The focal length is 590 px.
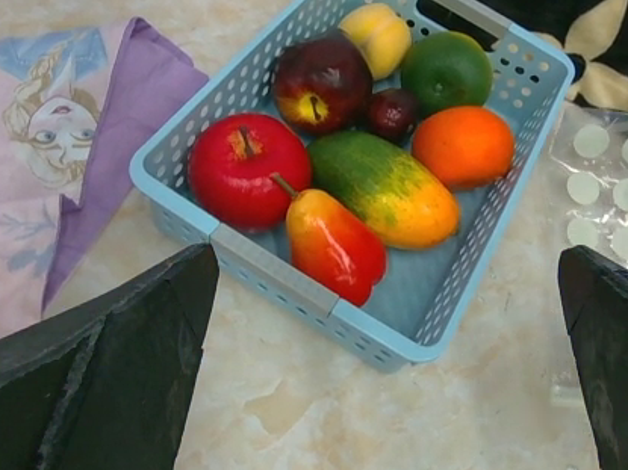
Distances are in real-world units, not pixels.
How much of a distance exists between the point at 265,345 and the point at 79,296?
12.0 cm

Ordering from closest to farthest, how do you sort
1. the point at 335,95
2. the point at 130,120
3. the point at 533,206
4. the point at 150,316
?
the point at 150,316 → the point at 335,95 → the point at 130,120 → the point at 533,206

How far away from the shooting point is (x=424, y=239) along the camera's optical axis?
0.401 meters

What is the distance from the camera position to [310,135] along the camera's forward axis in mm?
447

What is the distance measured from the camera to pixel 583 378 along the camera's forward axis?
0.419ft

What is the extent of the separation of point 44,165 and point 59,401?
36.3cm

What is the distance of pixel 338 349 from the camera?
0.405m

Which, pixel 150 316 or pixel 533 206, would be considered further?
pixel 533 206

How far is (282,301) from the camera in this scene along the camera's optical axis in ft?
1.299

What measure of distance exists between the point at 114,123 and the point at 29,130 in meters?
0.057

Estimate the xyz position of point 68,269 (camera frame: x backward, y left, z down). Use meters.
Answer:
(-0.399, 0.155, 0.021)

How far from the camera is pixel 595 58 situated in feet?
1.691

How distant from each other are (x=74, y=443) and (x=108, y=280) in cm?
32.7

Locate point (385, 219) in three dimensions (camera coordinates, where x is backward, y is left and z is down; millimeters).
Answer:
(-398, -48, -10)

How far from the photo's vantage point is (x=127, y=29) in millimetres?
460

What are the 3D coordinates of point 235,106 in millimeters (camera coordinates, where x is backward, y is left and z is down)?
(-426, 56, -92)

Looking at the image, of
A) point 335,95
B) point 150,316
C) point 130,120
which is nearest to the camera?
point 150,316

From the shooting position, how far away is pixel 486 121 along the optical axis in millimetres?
416

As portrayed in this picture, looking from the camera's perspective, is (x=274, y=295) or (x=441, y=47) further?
(x=441, y=47)

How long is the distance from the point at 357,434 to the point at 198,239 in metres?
0.159

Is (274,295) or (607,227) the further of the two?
(607,227)

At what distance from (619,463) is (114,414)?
0.299 ft

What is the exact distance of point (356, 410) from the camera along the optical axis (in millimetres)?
389
